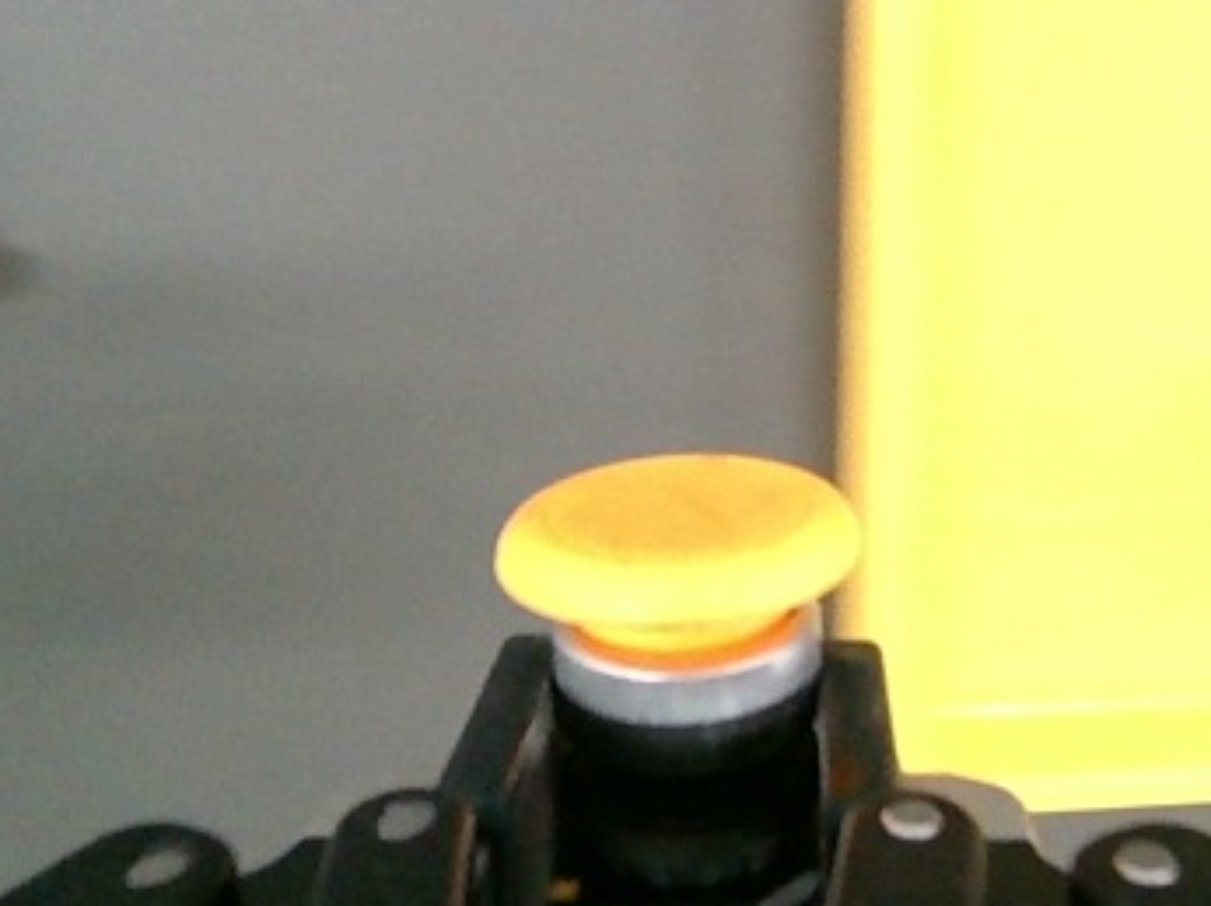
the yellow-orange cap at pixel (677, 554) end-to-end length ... 4 centimeters
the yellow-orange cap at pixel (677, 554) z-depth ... 13 centimeters
